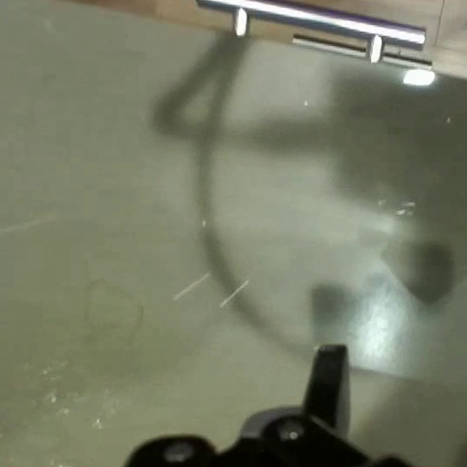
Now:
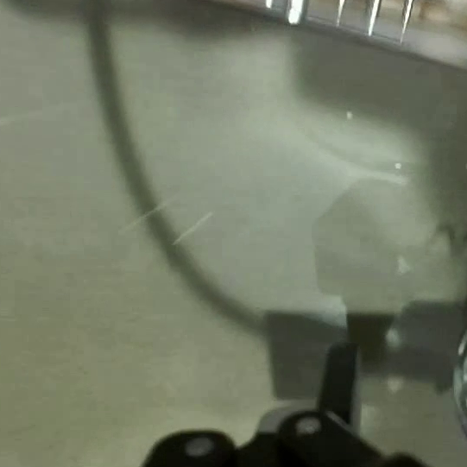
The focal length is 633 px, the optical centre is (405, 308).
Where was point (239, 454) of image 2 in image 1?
on the gripper
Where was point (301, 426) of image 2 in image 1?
on the gripper
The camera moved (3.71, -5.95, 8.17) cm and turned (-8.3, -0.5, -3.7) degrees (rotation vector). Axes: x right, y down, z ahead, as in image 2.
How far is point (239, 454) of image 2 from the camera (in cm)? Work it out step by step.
Match in image 1: it moves with the camera, so can't triangulate
Depth: about 11.5 cm
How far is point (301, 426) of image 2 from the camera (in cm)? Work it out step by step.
Match in image 1: it moves with the camera, so can't triangulate
Depth: about 11.6 cm
